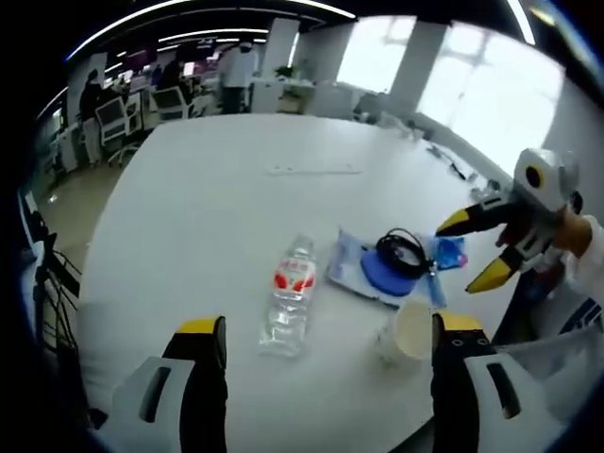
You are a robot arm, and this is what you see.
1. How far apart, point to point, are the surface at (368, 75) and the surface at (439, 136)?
76.9 in.
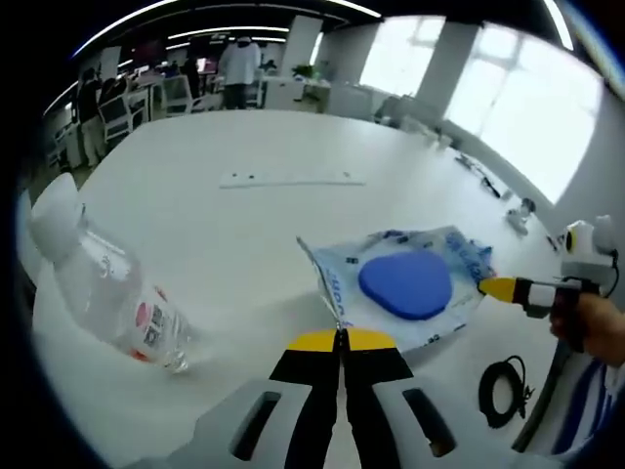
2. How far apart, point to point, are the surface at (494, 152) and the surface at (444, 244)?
93.3 in.
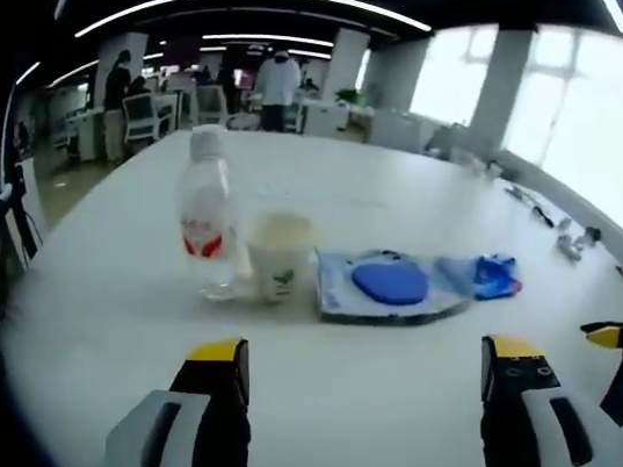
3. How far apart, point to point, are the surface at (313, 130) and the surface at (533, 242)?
116.5 in.
